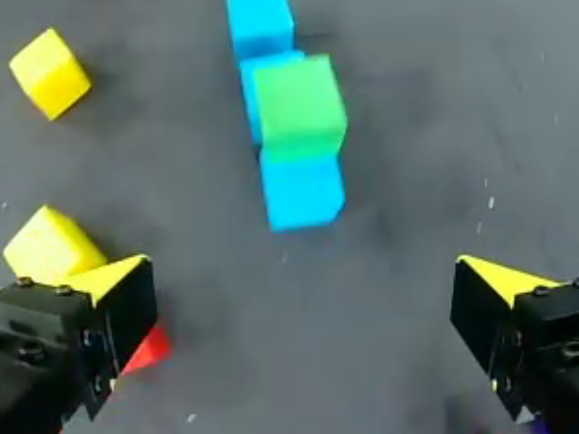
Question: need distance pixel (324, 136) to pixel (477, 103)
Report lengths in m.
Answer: about 0.11 metres

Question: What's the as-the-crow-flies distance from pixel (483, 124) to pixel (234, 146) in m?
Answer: about 0.13 metres

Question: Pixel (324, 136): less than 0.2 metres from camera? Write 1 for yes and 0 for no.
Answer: 1

